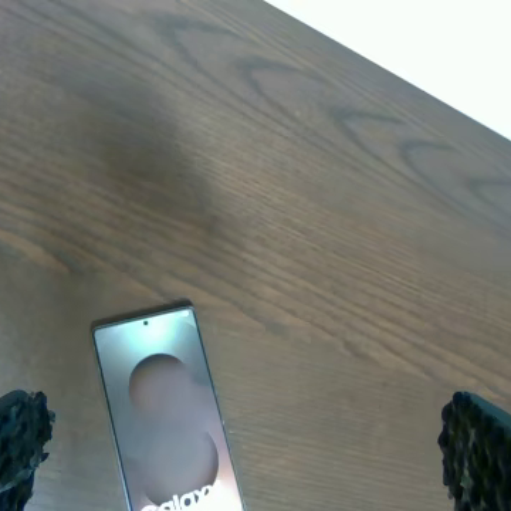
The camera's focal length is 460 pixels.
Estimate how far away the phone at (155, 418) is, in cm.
31.8
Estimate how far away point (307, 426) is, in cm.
37.4
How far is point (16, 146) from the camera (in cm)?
33.9
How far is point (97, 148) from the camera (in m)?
0.366
